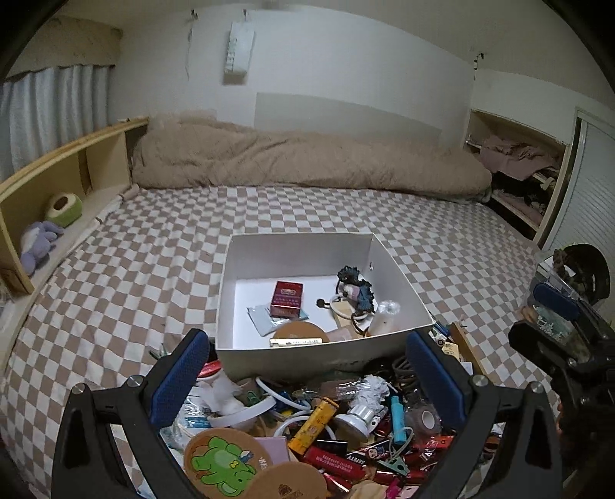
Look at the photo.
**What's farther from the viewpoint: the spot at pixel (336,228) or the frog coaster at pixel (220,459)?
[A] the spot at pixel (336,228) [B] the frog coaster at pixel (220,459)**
A

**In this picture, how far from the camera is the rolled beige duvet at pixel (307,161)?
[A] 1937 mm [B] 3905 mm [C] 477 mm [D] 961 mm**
D

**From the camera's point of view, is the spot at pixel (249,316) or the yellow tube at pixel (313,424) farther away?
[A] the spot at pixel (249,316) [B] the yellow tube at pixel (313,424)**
A

